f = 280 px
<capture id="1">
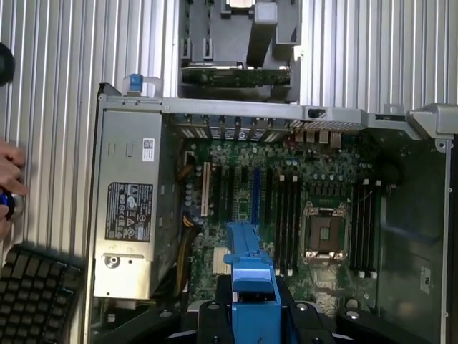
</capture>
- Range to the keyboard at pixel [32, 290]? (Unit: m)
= 0.445
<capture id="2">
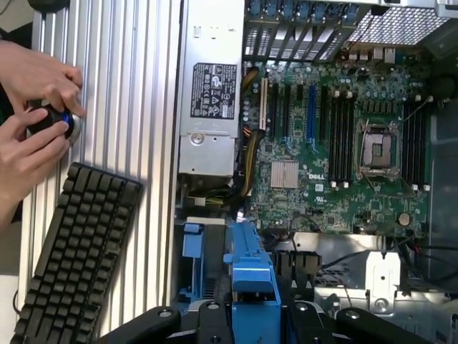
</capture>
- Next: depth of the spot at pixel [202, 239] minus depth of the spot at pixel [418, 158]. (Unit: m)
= -0.136
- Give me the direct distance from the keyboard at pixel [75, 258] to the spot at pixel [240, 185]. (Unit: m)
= 0.301
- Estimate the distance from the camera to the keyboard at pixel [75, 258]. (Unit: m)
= 0.462
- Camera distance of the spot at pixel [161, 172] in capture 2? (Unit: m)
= 0.497
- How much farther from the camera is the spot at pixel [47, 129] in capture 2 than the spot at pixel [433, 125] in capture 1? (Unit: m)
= 0.125
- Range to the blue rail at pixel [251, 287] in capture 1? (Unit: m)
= 0.123
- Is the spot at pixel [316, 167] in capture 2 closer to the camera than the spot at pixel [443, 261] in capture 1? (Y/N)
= N
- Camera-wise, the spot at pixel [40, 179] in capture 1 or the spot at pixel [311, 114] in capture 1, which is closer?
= spot at pixel [311, 114] in capture 1
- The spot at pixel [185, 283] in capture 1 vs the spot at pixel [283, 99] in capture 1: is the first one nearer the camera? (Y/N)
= Y
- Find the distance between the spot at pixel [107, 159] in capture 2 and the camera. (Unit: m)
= 0.495
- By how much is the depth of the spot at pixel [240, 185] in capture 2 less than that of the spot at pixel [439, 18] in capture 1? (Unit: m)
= 0.082
